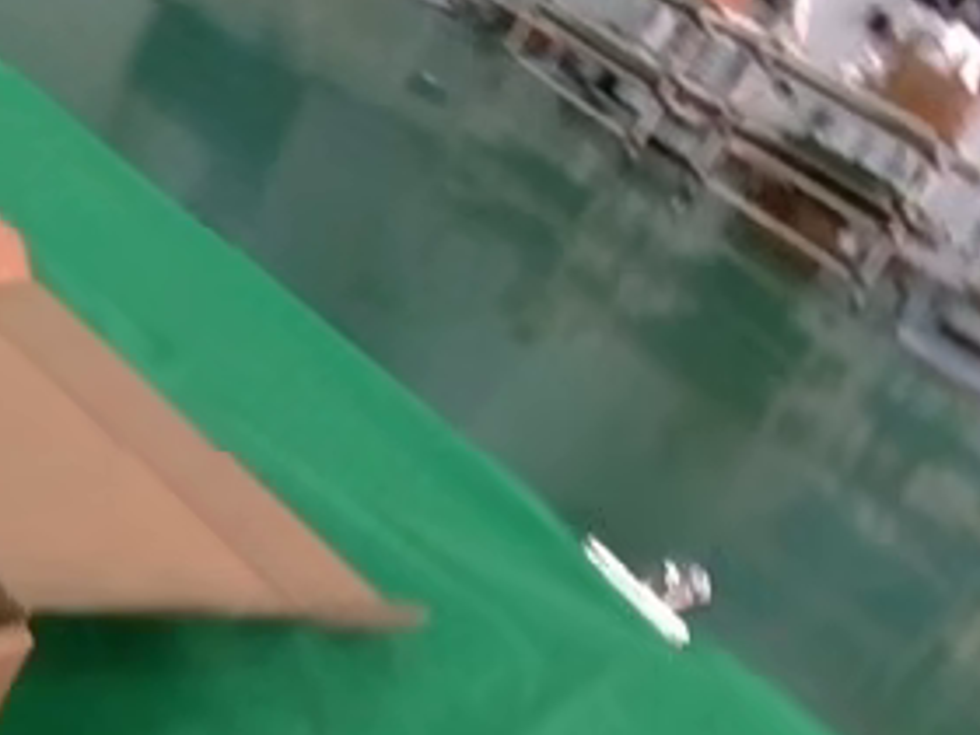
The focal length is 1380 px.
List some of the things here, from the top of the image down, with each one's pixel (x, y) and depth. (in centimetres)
1. brown cardboard box: [922, 85], 468.1 cm
2. brown cardboard box: [806, 218], 503.4 cm

